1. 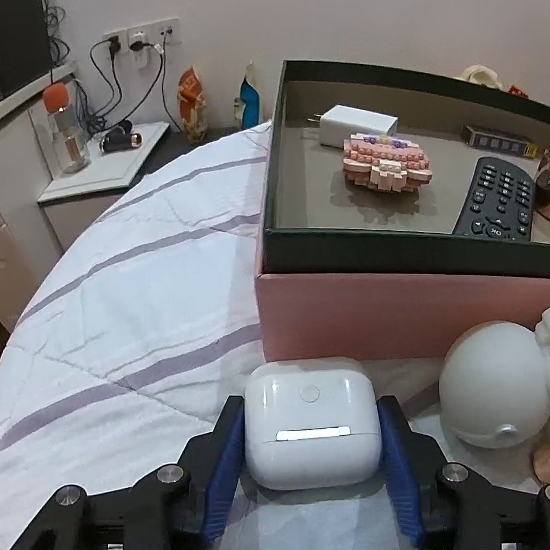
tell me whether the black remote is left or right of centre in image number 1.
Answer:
right
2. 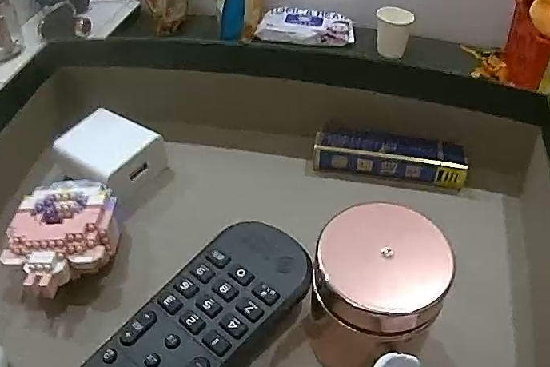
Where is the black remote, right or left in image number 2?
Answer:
left
